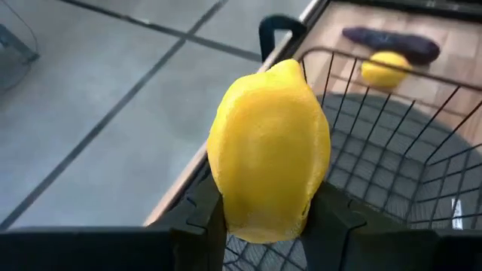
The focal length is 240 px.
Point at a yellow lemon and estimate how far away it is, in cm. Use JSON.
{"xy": [269, 150], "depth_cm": 8.0}
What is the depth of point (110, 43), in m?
2.14
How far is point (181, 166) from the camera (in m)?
1.37
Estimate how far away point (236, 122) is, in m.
0.08
